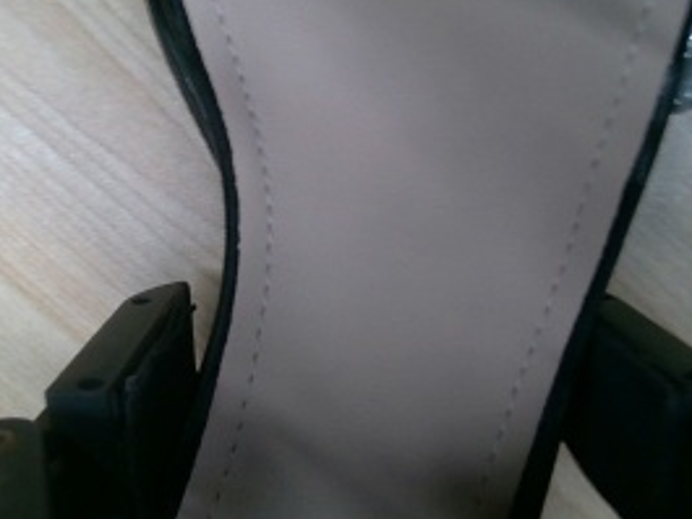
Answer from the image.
Give me the depth of the tan insole at pixel x=393, y=160. Use cm. Digits only.
=> 7.9
From where this photo was taken, how far away is pixel x=416, y=517, in cm? Digits only.
=> 7.1
Is it pixel x=265, y=499 or pixel x=113, y=178 that's farther from the camera?
=> pixel x=113, y=178
Which is closer: pixel x=677, y=392, pixel x=685, y=269?
=> pixel x=677, y=392
If I'm looking through this camera, how far away is pixel x=157, y=303, in cm? Digits only.
=> 8.1
Distance from pixel x=416, y=517 to the tan insole at pixel x=393, y=160, in cm? Digits only.
=> 4.7
How far is pixel x=113, y=178 to pixel x=265, y=499, in cm? Digits only.
=> 6.2
